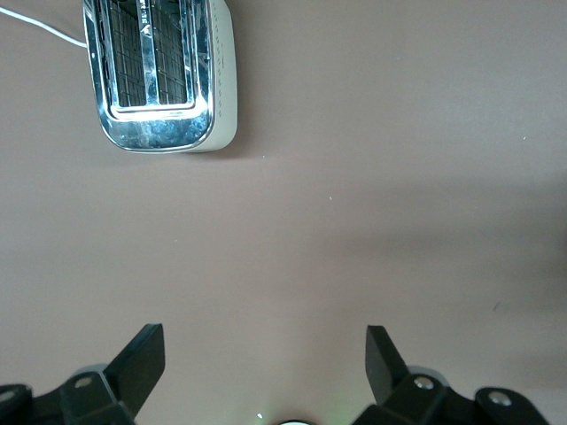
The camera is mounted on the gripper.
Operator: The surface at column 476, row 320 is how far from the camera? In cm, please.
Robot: ~64.0cm
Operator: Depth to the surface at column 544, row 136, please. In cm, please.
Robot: ~57.8cm
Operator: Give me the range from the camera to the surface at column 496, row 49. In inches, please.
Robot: ~22.0in
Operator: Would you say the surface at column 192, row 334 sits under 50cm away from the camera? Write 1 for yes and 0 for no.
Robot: 0
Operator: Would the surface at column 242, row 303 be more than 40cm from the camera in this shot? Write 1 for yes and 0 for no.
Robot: 1
